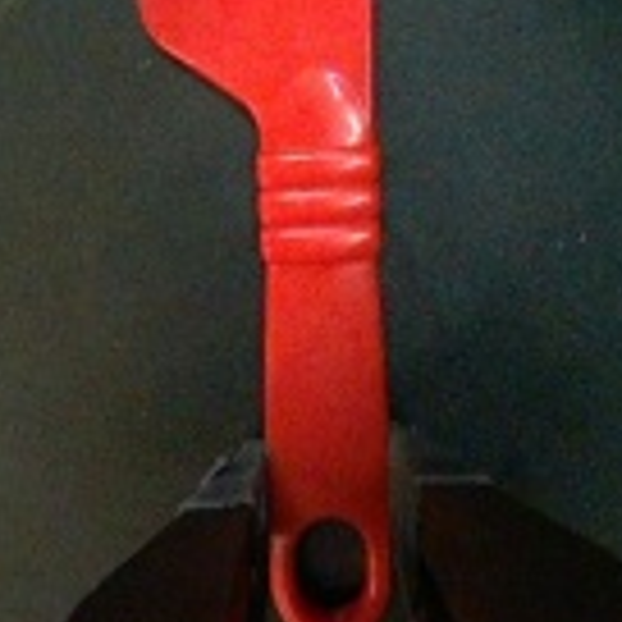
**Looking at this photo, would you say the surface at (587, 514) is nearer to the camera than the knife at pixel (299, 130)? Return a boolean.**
False

